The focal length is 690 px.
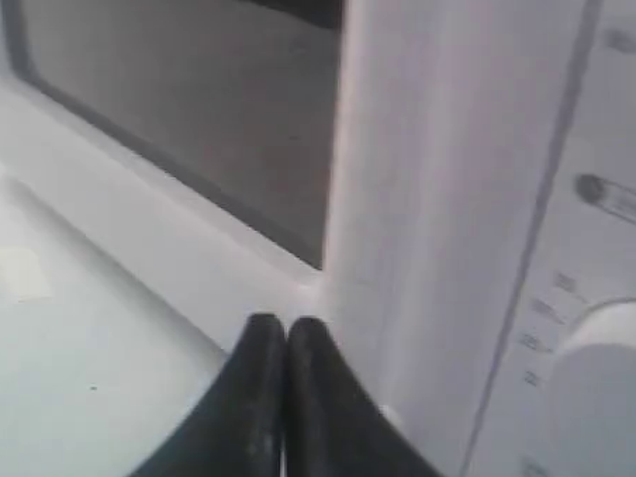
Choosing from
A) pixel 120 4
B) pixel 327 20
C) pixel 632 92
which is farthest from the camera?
pixel 120 4

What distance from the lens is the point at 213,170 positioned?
25.2 centimetres

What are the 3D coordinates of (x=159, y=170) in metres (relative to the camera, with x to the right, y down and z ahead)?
(-0.064, -0.027, 0.278)

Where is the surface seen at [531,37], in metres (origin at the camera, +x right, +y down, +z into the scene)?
(0.041, -0.038, 0.132)

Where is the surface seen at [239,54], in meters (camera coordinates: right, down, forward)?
(-0.025, -0.058, 0.215)

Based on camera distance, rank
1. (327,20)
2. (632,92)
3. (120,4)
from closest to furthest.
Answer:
1. (632,92)
2. (327,20)
3. (120,4)

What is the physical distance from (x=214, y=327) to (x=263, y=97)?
10.1 cm

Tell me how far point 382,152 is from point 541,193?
36 millimetres

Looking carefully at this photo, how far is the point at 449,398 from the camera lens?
0.616 feet

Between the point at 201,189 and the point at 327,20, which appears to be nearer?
the point at 327,20

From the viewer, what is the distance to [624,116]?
0.416ft

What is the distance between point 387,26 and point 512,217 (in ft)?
0.16

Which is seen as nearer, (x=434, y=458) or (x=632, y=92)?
(x=632, y=92)

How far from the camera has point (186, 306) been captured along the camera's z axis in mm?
284

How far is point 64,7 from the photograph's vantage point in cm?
28.6

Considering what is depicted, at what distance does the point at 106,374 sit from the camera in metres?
0.28

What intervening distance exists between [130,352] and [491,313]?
0.18m

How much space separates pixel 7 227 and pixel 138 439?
162mm

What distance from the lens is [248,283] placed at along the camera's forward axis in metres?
0.25

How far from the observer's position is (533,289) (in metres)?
0.16

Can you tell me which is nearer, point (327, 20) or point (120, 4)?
point (327, 20)

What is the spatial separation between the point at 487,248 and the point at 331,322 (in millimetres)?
57

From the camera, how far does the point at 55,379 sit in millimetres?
279
